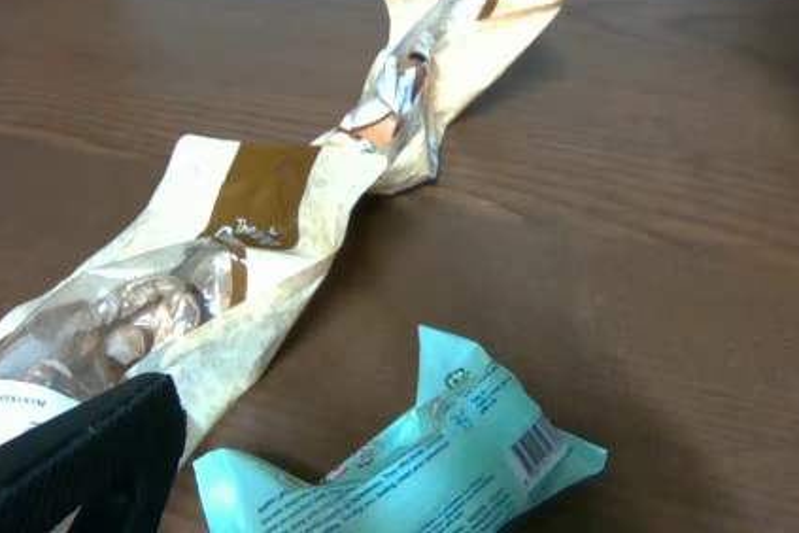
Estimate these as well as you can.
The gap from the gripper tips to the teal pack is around 105 mm.
